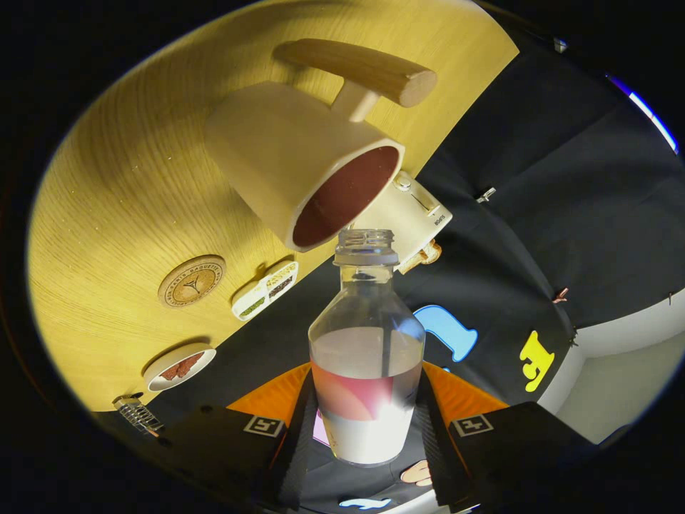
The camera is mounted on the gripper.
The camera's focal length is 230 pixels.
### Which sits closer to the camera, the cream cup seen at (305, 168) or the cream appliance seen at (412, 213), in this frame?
cream cup

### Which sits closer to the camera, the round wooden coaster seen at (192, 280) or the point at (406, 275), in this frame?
round wooden coaster seen at (192, 280)

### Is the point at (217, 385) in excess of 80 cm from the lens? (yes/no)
No

